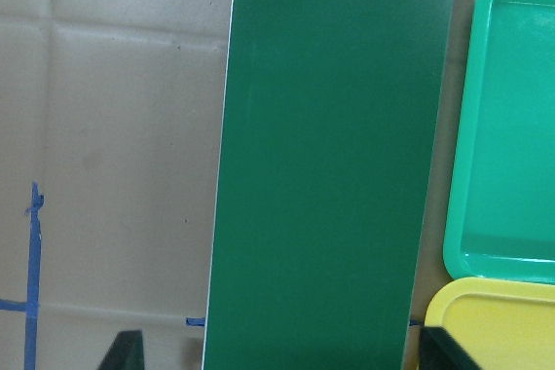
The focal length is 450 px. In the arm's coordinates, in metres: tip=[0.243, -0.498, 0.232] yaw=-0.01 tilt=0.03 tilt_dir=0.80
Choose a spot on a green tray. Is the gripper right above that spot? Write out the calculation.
Green tray: at (499, 237)
Where the gripper would land: (258, 242)
Offset right in the picture ≈ 0.216 m
Offset up in the picture ≈ -0.015 m
Picture right, in the arm's axes = (cos(yaw), sin(yaw)) = (cos(-0.01), sin(-0.01)) = (1.000, -0.010)
Picture up, in the arm's axes = (-sin(yaw), cos(yaw)) = (0.010, 1.000)
Move = offset right × picture right + offset up × picture up = 0.216 × (1.000, -0.010) + (-0.015) × (0.010, 1.000) = (0.216, -0.017) m
Target = tip + move = (0.243, -0.498) + (0.216, -0.017) = (0.459, -0.515) m
Length of the move = √(0.216² + (-0.017)²) = 0.217 m
Lined up (within 0.02 m)? 0.217 ≥ 0.02, so no
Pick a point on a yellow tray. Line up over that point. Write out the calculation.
Yellow tray: at (501, 319)
Where the gripper would land: (258, 242)
Offset right in the picture ≈ 0.221 m
Offset up in the picture ≈ -0.091 m
Picture right, in the arm's axes = (cos(yaw), sin(yaw)) = (cos(-0.01), sin(-0.01)) = (1.000, -0.010)
Picture up, in the arm's axes = (-sin(yaw), cos(yaw)) = (0.010, 1.000)
Move = offset right × picture right + offset up × picture up = 0.221 × (1.000, -0.010) + (-0.091) × (0.010, 1.000) = (0.220, -0.093) m
Target = tip + move = (0.243, -0.498) + (0.220, -0.093) = (0.463, -0.591) m
Length of the move = √(0.220² + (-0.093)²) = 0.239 m
Lined up already (within 0.02 m)? 0.239 ≥ 0.02, so no
